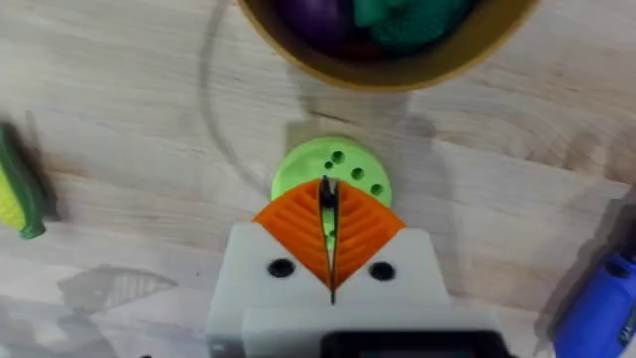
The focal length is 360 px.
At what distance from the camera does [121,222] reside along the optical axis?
29.9 cm

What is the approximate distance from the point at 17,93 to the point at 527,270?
0.425m

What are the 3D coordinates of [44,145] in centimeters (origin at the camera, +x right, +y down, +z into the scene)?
(-20.9, -2.1, 27.2)

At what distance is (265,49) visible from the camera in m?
0.246

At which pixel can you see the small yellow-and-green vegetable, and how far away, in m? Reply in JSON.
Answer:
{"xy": [18, 194], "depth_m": 0.260}

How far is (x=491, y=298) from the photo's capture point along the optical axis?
1.087 feet

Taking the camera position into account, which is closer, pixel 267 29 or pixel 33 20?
pixel 267 29

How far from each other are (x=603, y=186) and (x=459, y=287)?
14.1 cm

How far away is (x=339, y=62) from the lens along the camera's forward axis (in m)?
0.204

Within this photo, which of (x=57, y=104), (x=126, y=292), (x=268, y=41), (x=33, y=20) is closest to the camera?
(x=268, y=41)

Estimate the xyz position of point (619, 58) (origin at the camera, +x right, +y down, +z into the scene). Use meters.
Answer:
(0.203, -0.079, 0.249)

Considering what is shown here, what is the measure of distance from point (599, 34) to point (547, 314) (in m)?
0.246

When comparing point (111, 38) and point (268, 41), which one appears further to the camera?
point (111, 38)

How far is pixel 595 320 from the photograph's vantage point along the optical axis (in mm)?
294

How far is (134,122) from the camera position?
0.872 feet

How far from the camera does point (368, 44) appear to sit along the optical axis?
223mm

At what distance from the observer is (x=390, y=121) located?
0.872 ft

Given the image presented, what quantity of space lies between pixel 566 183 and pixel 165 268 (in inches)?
13.34

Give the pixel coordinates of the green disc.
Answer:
(333, 171)
